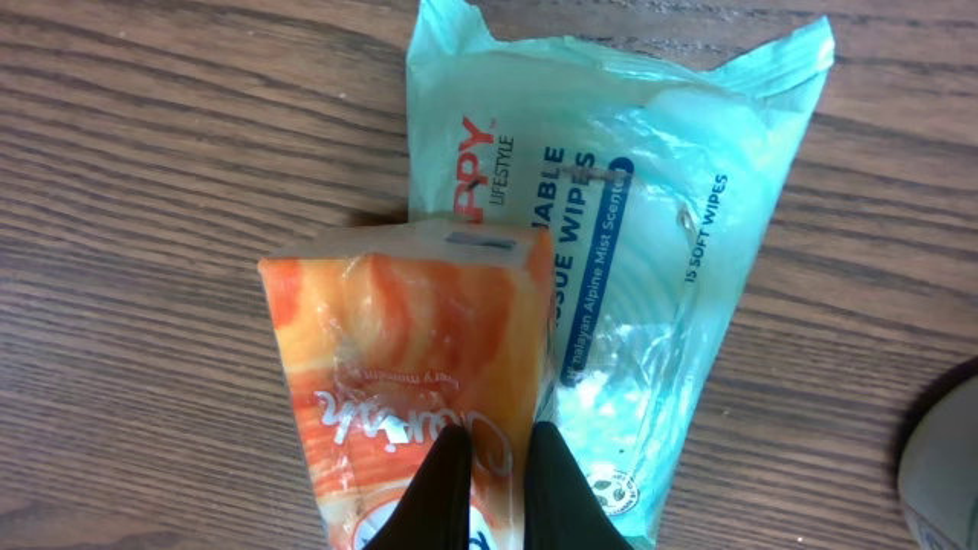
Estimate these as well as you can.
[request] What distance lies between the snack bag near (x=413, y=304) and the tips of the gripper? Measure in cm. A rough figure will do.
[reply] 3
